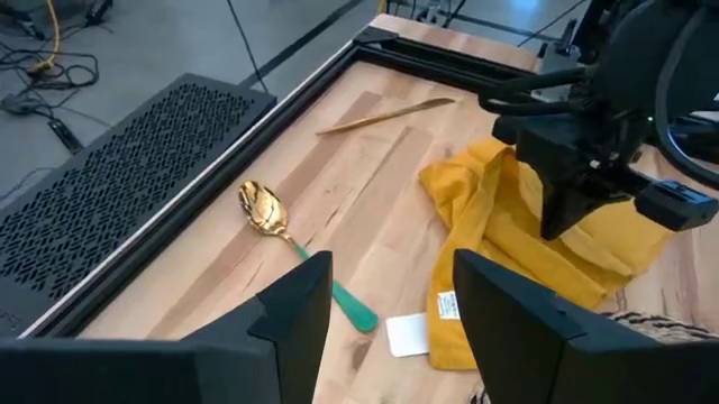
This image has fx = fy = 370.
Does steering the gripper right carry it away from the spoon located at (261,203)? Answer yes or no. yes
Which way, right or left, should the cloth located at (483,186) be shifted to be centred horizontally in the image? left
